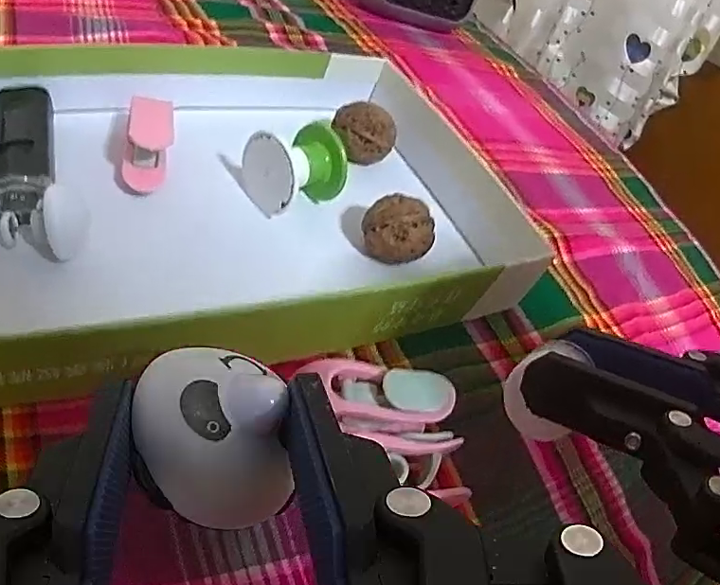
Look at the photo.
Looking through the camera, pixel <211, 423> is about 4 inches away.
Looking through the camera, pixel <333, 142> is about 9 inches away.
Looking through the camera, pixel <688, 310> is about 13 inches away.
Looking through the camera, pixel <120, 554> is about 5 inches away.
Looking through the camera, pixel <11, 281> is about 7 inches away.
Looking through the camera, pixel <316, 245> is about 9 inches away.
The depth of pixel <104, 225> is 8 inches.
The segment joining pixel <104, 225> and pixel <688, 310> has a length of 13 inches.
